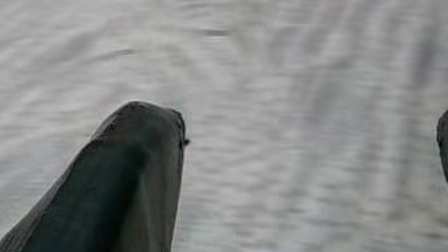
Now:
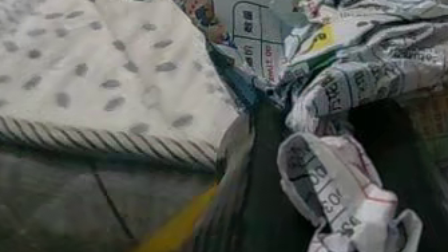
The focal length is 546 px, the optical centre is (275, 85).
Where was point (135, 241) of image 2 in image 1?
out of view
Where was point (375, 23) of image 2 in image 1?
out of view
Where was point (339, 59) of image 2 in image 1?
out of view
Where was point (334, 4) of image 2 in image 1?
out of view
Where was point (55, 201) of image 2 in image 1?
out of view
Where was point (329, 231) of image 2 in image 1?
out of view
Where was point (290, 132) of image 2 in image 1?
on the gripper
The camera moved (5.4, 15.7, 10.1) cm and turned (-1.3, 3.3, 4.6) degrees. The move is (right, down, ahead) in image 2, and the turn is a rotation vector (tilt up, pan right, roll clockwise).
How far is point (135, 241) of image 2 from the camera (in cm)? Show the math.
Same point in image 1: out of view, so can't triangulate
Depth ≈ 19.7 cm
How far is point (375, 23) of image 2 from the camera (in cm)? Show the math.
Same point in image 1: out of view, so can't triangulate
Depth ≈ 8.7 cm
